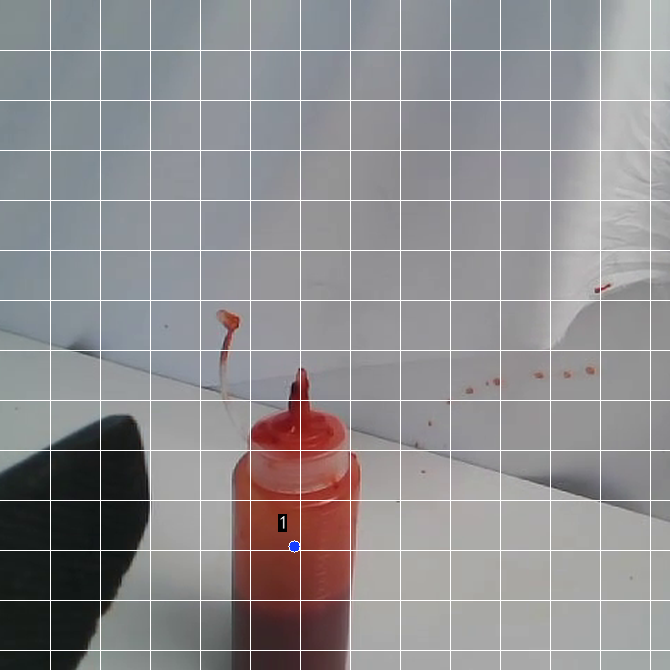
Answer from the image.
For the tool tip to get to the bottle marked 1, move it 2.5 inches left, 6.8 inches down and 7.8 inches forward.
